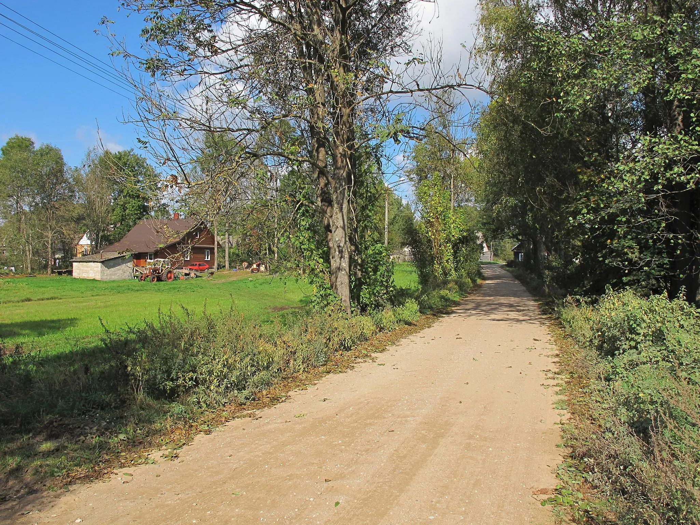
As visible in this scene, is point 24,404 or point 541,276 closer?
point 24,404

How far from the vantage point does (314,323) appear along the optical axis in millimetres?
10398

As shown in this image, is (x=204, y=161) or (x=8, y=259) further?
(x=8, y=259)

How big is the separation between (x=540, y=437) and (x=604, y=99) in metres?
12.4

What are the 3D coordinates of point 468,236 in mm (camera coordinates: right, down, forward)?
(8810, -1961, 36192)

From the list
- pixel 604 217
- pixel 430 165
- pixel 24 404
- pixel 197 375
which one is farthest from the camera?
pixel 430 165

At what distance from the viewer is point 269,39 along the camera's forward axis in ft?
38.9

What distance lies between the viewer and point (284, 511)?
13.6 feet

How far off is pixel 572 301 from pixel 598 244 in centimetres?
207

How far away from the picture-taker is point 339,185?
1246 centimetres

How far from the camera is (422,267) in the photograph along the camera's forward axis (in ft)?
86.6

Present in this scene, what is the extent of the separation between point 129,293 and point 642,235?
2781 centimetres

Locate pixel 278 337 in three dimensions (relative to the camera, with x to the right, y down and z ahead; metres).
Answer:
(-1.33, 1.39, 9.09)

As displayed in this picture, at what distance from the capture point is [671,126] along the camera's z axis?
12.7 m

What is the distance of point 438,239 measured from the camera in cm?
2613

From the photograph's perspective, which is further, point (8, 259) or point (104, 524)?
point (8, 259)

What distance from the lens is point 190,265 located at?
51523 mm

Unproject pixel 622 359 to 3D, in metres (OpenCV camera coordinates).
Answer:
(4.08, 1.45, 7.26)

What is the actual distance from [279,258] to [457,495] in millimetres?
8816

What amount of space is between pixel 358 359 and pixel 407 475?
558 centimetres

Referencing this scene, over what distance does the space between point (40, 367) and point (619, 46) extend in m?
13.4

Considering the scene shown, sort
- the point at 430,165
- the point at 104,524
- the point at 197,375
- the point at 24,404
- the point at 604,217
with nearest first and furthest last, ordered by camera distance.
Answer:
the point at 104,524
the point at 24,404
the point at 197,375
the point at 604,217
the point at 430,165

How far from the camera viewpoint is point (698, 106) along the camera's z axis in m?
11.9
